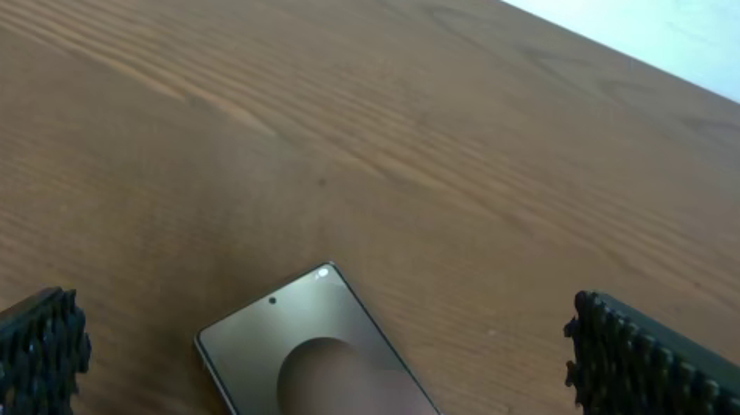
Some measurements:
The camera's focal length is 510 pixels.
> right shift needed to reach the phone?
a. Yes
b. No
b
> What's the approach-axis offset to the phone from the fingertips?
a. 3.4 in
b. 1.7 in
a
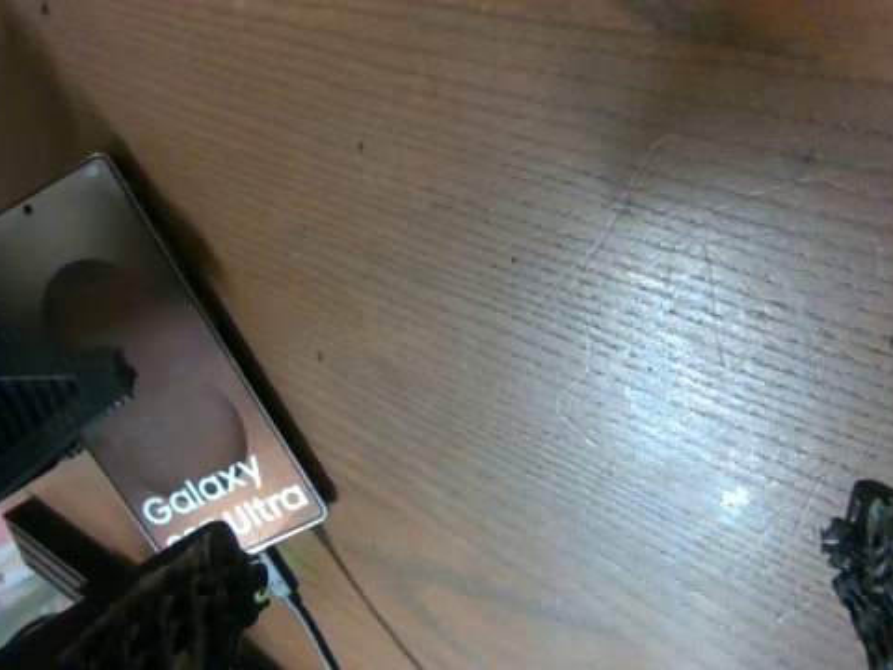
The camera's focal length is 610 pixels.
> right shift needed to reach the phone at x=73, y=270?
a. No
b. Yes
a
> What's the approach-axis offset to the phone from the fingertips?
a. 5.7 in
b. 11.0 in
a
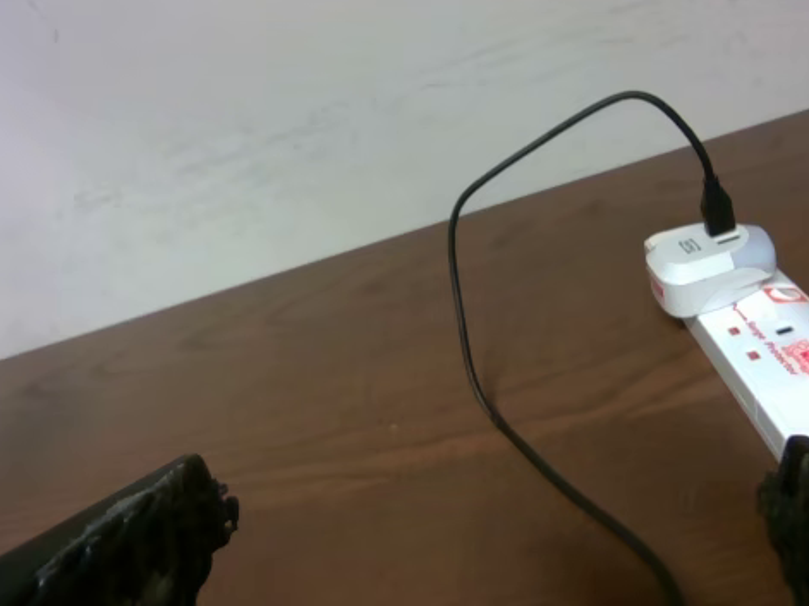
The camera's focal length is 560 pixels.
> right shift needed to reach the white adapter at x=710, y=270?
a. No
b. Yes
b
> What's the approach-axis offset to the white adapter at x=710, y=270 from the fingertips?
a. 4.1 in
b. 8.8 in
b
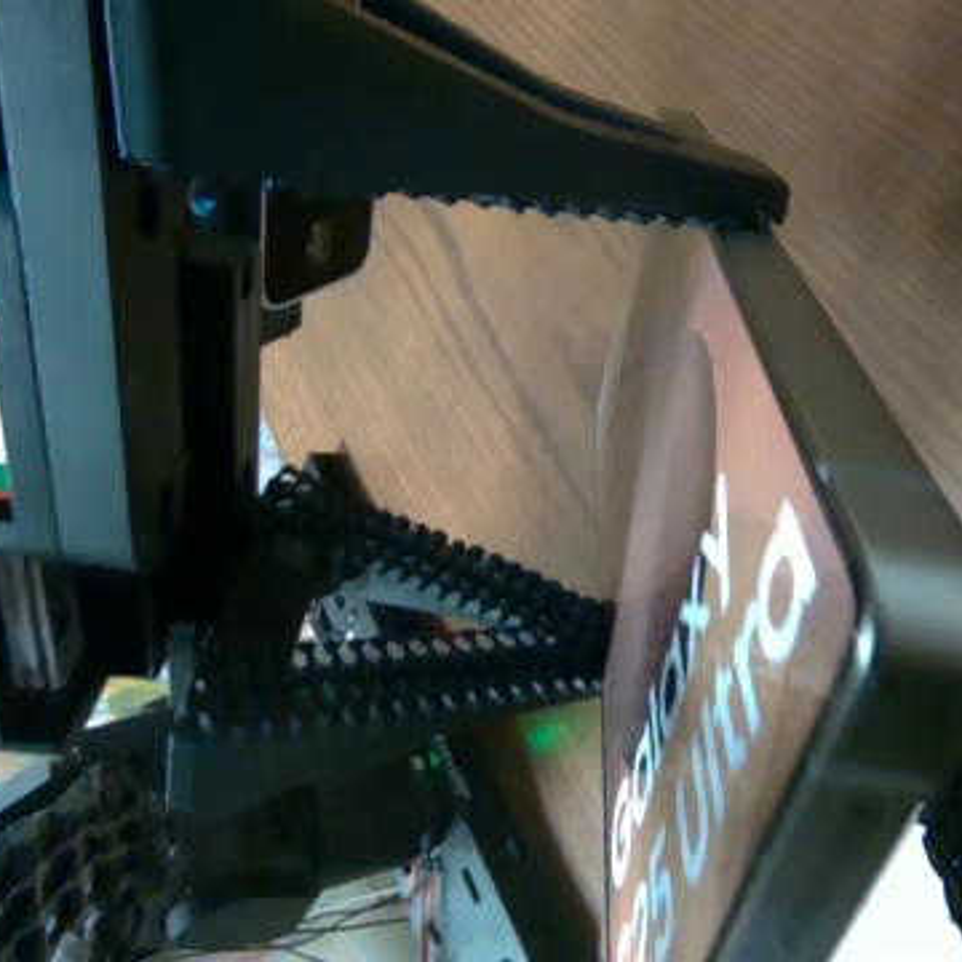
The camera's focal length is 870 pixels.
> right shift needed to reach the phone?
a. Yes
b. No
a
